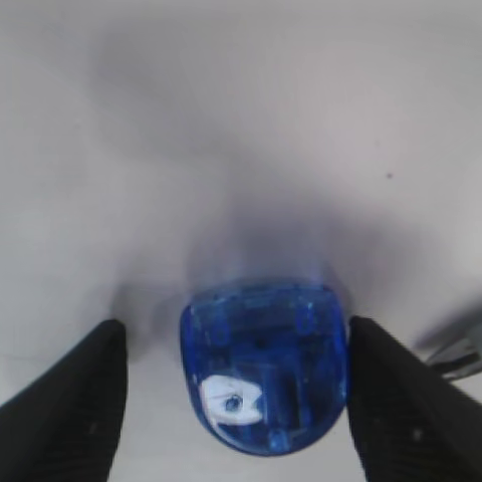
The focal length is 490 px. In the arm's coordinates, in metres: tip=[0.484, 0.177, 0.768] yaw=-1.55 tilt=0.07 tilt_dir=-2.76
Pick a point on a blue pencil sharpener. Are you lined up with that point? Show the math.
Blue pencil sharpener: at (264, 366)
Where the gripper would land: (237, 355)
Gap right in the image: about 0.005 m
Gap up in the image: about 0.008 m (as if seen from straight overhead; perspective puts the point's pixel below the landing spot)
Image right, in the arm's axes = (cos(yaw), sin(yaw)) = (cos(-1.55), sin(-1.55)) = (0.021, -1.000)
Image up, in the arm's axes = (-sin(yaw), cos(yaw)) = (1.000, 0.021)
Move = gap right * image right + gap up * image up = 0.005 * (0.021, -1.000) + 0.008 * (1.000, 0.021) = (0.008, -0.005) m
Goal = tip + move = (0.484, 0.177) + (0.008, -0.005) = (0.492, 0.172) m
Length of the move = sqrt(0.008^2 + (-0.005)^2) = 0.009 m
Lined up (within 0.02 m)? 0.009 < 0.02, so yes
